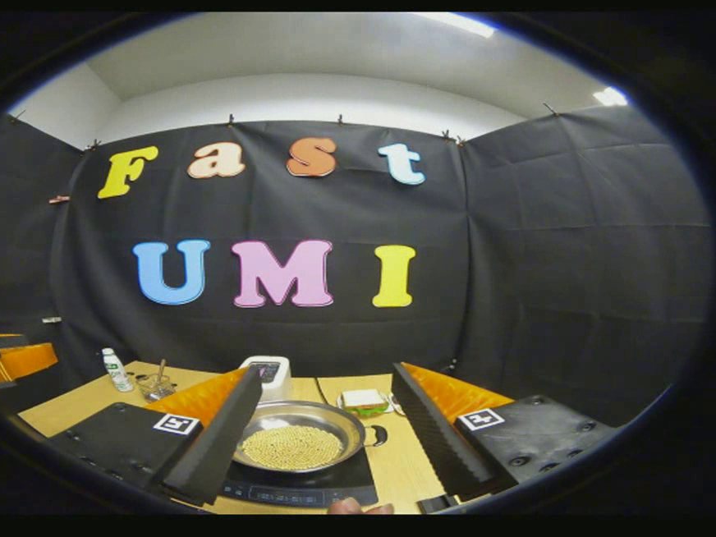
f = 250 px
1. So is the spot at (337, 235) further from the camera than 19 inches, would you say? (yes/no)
yes
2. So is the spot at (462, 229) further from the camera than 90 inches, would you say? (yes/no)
no
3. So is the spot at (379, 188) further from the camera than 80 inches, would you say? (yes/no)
no
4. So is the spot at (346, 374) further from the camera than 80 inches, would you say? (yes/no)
no
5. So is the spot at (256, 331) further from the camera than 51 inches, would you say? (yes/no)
no
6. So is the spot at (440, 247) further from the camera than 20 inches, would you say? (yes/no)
yes
